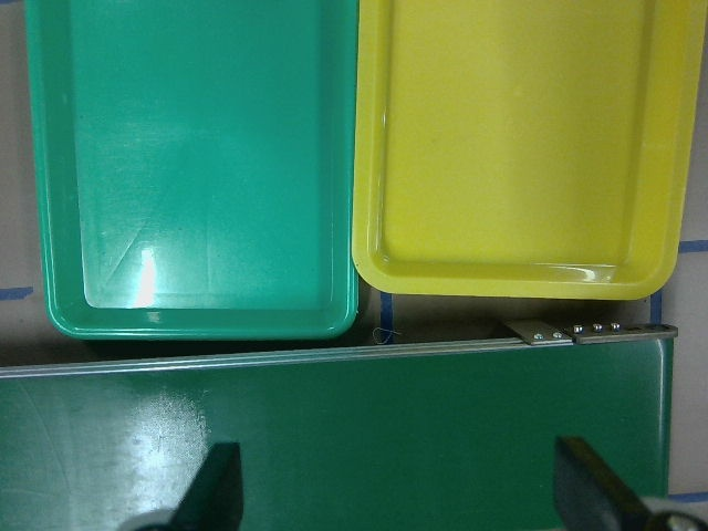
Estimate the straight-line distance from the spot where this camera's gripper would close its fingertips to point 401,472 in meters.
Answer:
0.253

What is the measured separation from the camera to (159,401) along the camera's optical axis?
14.88 inches

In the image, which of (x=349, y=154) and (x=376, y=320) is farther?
(x=376, y=320)

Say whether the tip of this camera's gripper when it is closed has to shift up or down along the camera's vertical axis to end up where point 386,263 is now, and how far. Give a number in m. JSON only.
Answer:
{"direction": "up", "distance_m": 0.061}

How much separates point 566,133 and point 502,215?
0.085 metres

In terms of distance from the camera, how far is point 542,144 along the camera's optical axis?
0.427 metres

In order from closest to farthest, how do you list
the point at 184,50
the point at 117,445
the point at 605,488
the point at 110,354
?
the point at 605,488 → the point at 117,445 → the point at 184,50 → the point at 110,354

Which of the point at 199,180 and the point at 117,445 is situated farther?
the point at 199,180

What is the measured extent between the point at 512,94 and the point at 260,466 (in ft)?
1.166

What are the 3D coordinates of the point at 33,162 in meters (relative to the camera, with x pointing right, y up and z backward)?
(-0.263, 0.086, -0.419)

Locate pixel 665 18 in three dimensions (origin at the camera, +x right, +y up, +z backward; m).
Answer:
(0.247, 0.199, -0.407)

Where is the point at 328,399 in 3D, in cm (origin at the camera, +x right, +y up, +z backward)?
(-2.0, -9.9, -38.2)

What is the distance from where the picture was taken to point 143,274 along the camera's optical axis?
435 millimetres

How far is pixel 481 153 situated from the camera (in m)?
0.427

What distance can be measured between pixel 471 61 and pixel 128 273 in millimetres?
334

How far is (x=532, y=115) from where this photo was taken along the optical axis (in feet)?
1.389

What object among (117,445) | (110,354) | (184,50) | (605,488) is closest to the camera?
(605,488)

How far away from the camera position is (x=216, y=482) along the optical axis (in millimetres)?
122

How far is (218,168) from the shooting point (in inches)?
16.66

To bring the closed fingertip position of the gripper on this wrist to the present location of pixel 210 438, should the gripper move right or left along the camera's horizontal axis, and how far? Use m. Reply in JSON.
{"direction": "left", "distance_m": 0.120}

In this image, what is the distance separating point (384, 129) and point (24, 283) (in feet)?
1.081

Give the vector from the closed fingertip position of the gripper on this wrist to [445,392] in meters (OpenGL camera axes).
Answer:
(0.055, -0.036, -0.224)

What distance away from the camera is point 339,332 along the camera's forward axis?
0.424 m

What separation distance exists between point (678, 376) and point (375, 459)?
0.293m

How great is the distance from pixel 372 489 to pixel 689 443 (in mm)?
311

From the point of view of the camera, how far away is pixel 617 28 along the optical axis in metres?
0.414

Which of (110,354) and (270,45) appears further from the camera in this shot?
(110,354)
